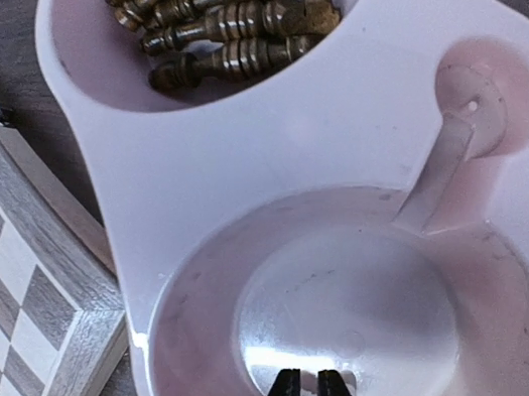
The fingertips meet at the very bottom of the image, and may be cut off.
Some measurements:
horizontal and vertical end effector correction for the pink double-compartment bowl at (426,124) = Right: 2.9 centimeters, then up: 7.3 centimeters
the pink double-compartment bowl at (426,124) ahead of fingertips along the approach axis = 1.9 centimeters
